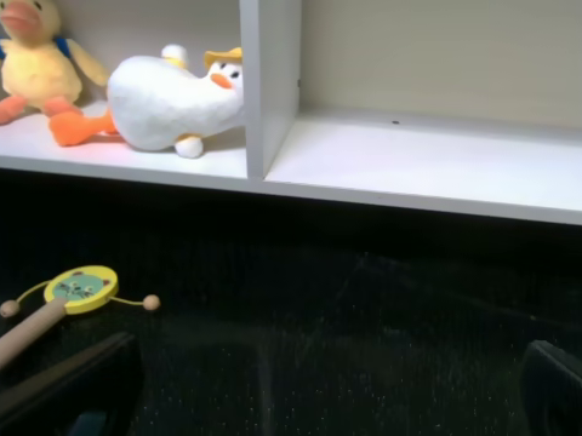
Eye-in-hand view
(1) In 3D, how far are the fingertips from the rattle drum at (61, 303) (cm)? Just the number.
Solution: 28.0
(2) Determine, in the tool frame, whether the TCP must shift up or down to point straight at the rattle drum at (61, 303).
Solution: down
